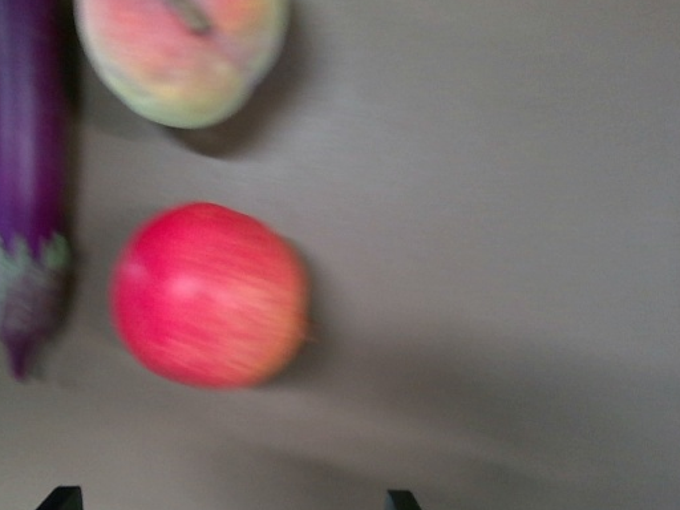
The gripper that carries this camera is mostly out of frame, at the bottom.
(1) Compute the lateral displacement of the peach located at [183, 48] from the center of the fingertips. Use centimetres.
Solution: That's 2.0 centimetres to the left.
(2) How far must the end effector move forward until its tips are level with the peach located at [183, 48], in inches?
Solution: About 1.4 inches.
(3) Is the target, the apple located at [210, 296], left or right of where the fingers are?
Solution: The apple located at [210, 296]? left.
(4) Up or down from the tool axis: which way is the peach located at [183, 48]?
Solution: It's up in the gripper's frame.
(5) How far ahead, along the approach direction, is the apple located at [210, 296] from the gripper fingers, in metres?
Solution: Approximately 0.031 metres.
